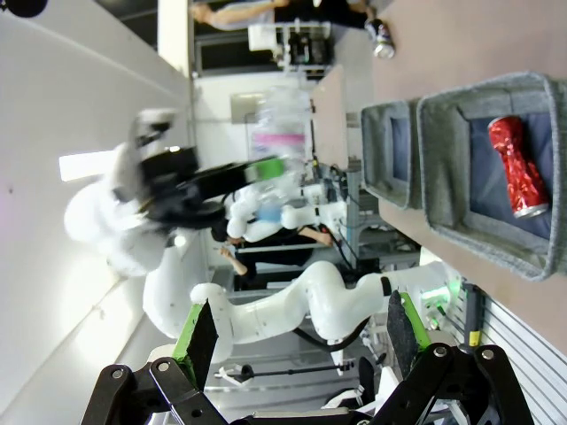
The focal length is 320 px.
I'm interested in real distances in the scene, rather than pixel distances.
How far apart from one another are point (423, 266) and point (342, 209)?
3.415 ft

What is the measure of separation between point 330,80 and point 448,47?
1571mm

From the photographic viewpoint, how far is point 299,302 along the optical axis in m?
0.822

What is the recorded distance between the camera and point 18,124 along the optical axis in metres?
1.454

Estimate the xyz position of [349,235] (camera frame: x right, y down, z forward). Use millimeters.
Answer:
(407, 94, 1895)

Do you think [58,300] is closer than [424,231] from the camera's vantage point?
No

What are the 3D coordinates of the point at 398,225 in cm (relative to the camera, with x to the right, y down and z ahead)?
(31.8, 1.4, 83.9)

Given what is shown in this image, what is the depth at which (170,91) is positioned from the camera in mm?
4760

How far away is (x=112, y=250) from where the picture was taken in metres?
0.448

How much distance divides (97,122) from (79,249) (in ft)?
3.837

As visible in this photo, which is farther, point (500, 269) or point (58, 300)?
point (58, 300)

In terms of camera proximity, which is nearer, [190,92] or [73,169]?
[73,169]

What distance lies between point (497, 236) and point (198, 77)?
6.758m

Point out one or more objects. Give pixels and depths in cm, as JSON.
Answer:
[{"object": "dark can", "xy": [381, 40], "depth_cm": 70.5}, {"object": "red can", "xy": [518, 169], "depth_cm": 31.3}]

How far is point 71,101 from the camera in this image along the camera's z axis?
6.739ft

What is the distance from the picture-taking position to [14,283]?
1378 millimetres

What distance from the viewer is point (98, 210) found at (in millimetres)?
397

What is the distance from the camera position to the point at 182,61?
5579 millimetres
